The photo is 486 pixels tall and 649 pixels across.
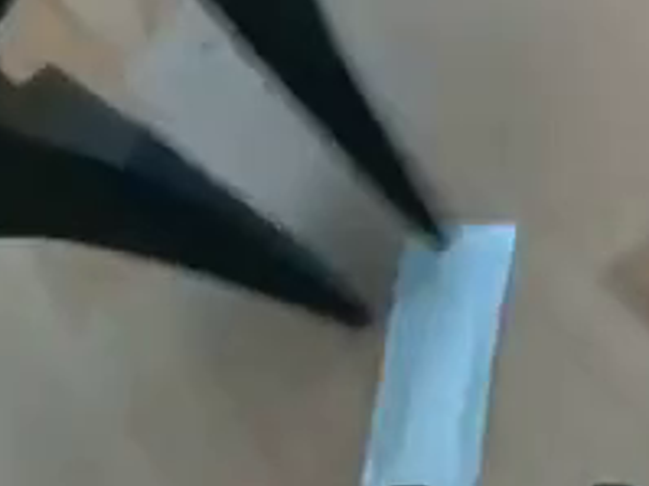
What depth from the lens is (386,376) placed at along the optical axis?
19.0 cm

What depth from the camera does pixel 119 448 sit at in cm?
21.7

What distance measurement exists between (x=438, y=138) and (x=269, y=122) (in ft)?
0.14

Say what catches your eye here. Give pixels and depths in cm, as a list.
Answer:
- strip (445, 370): 18.4 cm

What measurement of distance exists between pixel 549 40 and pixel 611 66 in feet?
0.05

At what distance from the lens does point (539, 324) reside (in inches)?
7.02

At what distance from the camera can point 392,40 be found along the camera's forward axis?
0.727 feet

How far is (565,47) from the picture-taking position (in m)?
0.20

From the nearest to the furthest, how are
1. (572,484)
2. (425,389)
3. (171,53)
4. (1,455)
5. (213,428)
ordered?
(572,484)
(425,389)
(213,428)
(1,455)
(171,53)

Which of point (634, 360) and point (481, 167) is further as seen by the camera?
point (481, 167)

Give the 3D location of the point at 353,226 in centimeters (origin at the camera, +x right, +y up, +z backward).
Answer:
(0.6, 0.3, -20.8)

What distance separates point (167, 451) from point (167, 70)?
91 mm

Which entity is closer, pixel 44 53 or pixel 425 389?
pixel 425 389

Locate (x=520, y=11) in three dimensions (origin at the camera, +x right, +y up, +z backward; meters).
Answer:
(0.038, 0.044, -0.207)

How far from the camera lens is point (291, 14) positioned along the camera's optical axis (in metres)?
0.16

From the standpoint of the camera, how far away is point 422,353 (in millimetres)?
188

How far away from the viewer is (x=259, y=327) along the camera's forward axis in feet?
0.69

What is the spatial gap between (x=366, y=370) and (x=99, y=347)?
0.220ft
